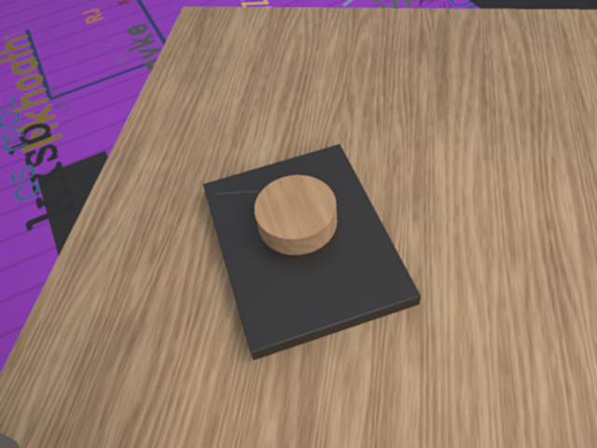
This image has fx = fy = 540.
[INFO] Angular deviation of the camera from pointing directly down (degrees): 37
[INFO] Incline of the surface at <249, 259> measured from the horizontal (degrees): 0
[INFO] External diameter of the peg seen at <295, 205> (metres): 0.038
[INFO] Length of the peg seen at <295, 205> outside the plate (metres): 0.013
